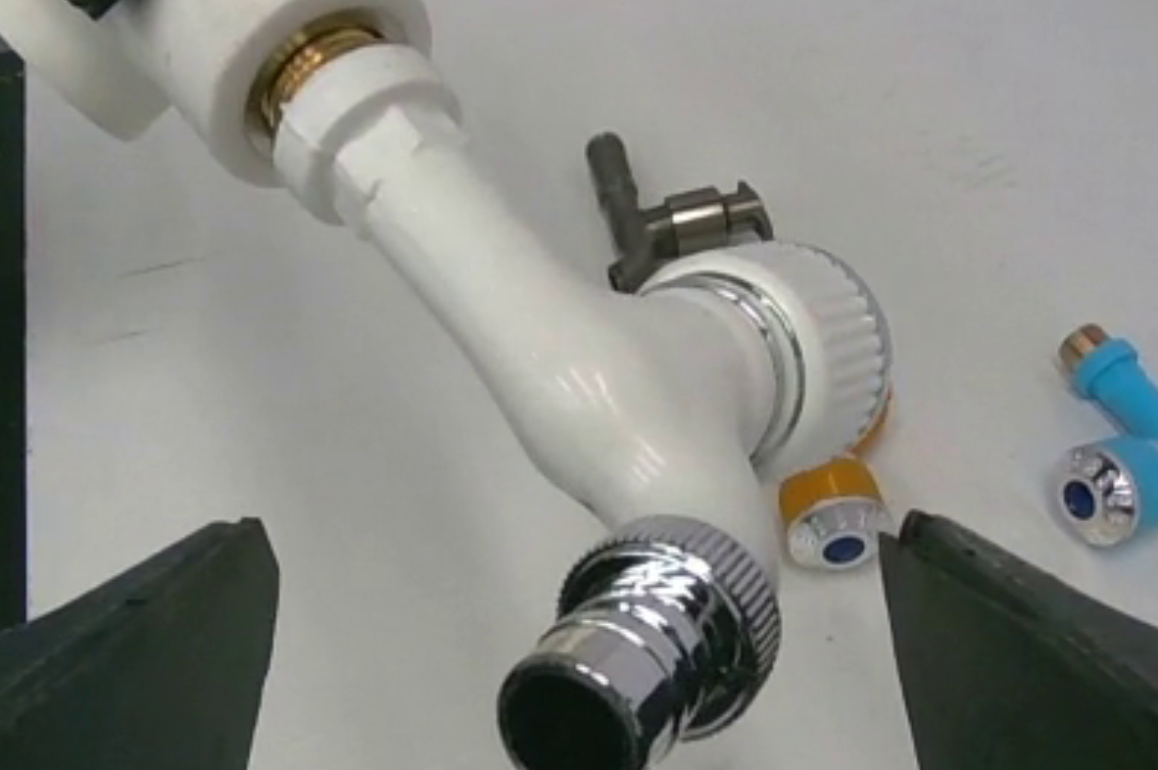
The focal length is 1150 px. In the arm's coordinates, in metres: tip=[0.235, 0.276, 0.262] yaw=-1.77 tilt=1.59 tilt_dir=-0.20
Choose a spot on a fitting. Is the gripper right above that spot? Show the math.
Fitting: pixel (1124, 486)
Where the gripper would land: (577, 549)
Gap right in the image ~ 0.193 m
Gap up in the image ~ 0.166 m
Image right, in the arm's axes = (cos(yaw), sin(yaw)) = (cos(-1.77), sin(-1.77)) = (-0.198, -0.980)
Image up, in the arm's axes = (-sin(yaw), cos(yaw)) = (0.980, -0.198)
Move = gap right * image right + gap up * image up = 0.193 * (-0.198, -0.980) + 0.166 * (0.980, -0.198) = (0.124, -0.222) m
New position = tip + move = (0.235, 0.276) + (0.124, -0.222) = (0.359, 0.054) m
Length of the move = sqrt(0.124**2 + (-0.222)**2) = 0.254 m
Lined up (within 0.02 m)? 0.254 >= 0.02, so no
